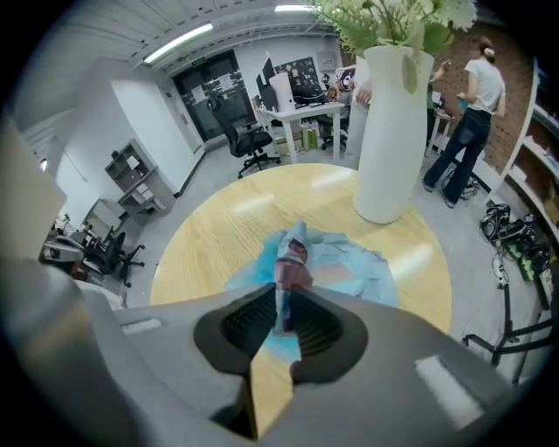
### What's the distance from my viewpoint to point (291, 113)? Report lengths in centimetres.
about 90.7 centimetres

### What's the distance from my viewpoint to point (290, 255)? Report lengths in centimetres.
about 12.3 centimetres

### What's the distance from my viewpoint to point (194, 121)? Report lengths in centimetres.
about 293.2 centimetres

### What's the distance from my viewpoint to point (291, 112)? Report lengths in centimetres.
about 91.5 centimetres

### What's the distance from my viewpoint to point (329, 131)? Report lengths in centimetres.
about 210.9 centimetres

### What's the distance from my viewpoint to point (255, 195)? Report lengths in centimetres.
about 33.1 centimetres

